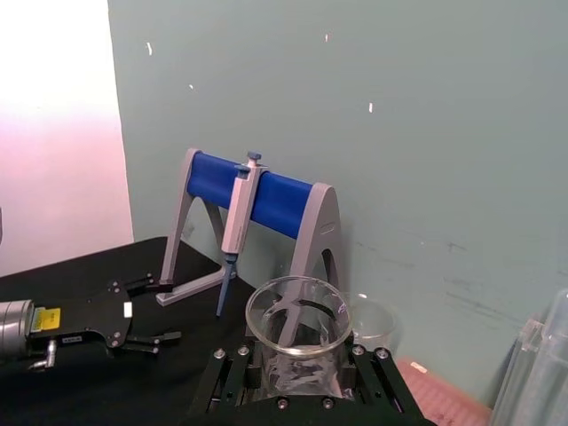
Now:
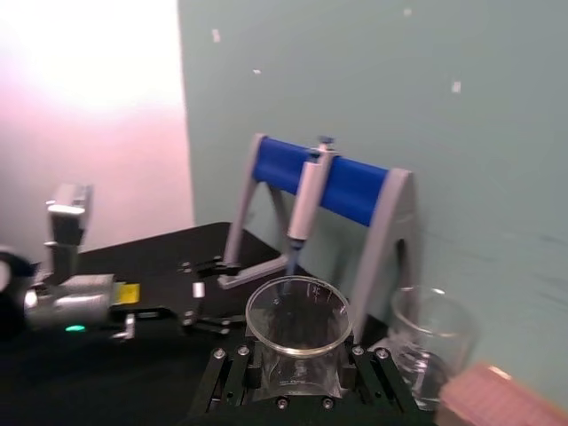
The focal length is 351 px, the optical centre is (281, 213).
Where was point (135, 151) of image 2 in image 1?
[64, 165]
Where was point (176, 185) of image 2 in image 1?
[111, 199]
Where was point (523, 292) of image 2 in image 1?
[434, 293]
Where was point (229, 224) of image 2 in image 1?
[167, 240]
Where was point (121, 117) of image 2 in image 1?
[47, 129]
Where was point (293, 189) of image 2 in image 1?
[226, 204]
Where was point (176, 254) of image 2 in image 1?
[109, 272]
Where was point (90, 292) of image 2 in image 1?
[5, 320]
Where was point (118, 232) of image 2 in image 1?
[46, 252]
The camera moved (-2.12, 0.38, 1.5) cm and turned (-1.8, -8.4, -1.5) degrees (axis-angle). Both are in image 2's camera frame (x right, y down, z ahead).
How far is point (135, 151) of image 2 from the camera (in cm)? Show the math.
Match in image 1: (64, 165)
Lens distortion: small
Without the rotation = (64, 165) rotated by (1.8, 8.4, 1.5) degrees = (130, 153)
Shift in x = 130 - 135 = -5 px, too small to triangulate
Depth by eye: about 101.4 cm
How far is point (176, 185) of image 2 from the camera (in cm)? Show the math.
Match in image 1: (111, 199)
Lens distortion: small
Without the rotation = (111, 199) rotated by (1.8, 8.4, 1.5) degrees = (171, 185)
Shift in x = 171 - 176 = -5 px, too small to triangulate
Depth by eye: about 111.8 cm
